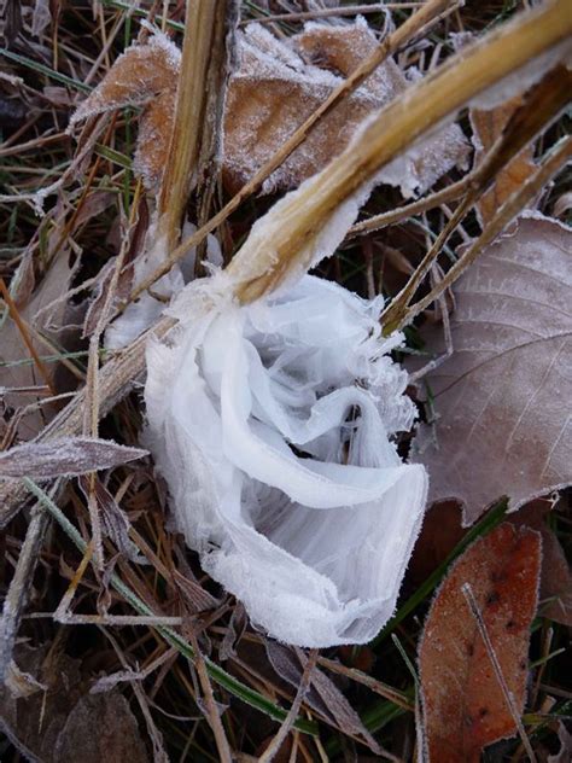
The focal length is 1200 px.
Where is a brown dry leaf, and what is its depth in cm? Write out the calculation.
Pixel: (274, 104)
Endpoints: (93, 93), (459, 129)
Apparent size = sqrt((459 - 93)^2 + (129 - 93)^2) = 368 px
Real size: about 10.5 cm
Depth = focal length * real size / apparent size = 1200 * 10.5 / 368 = 34.2 cm
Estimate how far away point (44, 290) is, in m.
0.35
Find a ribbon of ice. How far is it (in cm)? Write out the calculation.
Pixel: (290, 455)
Endpoints: (221, 274), (344, 640)
Apparent size = sqrt((344 - 221)^2 + (640 - 274)^2) = 386 px
Real size: about 9.7 cm
Depth = focal length * real size / apparent size = 1200 * 9.7 / 386 = 30.2 cm
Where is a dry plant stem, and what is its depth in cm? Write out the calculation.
Pixel: (94, 380)
Endpoints: (98, 565), (138, 185)
Apparent size = sqrt((138 - 98)^2 + (565 - 185)^2) = 382 px
Real size: about 9.7 cm
Depth = focal length * real size / apparent size = 1200 * 9.7 / 382 = 30.5 cm
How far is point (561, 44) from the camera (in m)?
0.22
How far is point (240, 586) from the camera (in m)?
0.30
